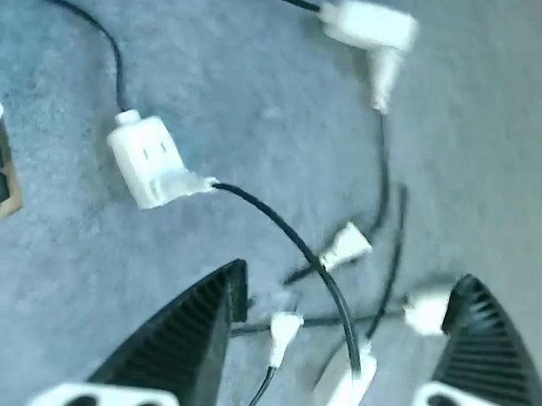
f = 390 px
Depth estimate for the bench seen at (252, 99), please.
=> About 25.4 cm from the camera.
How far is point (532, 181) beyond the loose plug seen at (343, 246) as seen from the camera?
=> I'd say 4.3 cm.
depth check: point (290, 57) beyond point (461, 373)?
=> Yes
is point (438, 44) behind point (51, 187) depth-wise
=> Yes
